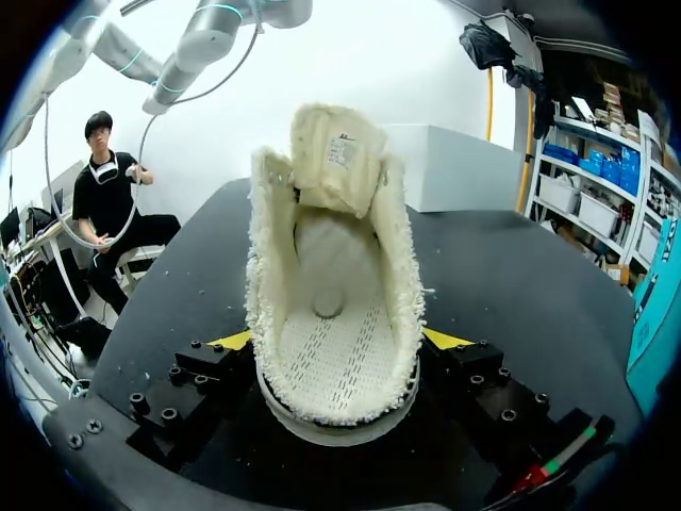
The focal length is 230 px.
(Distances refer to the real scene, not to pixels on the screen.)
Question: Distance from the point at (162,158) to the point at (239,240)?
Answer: 150.0 cm

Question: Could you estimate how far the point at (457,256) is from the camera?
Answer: 22.1 cm

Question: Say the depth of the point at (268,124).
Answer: 114.6 cm

